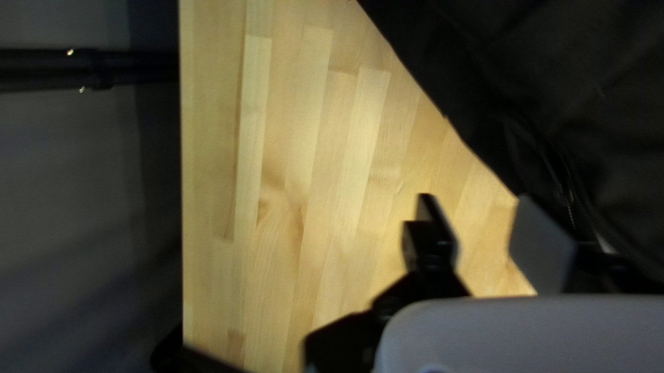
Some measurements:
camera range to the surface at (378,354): 76 millimeters
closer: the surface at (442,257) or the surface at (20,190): the surface at (442,257)
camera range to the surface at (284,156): 374 millimeters
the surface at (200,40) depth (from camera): 361 millimeters
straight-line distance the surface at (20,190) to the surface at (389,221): 423 millimeters
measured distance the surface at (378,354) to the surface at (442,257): 50 millimeters
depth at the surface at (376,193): 354 millimeters
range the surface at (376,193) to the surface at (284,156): 102 millimeters
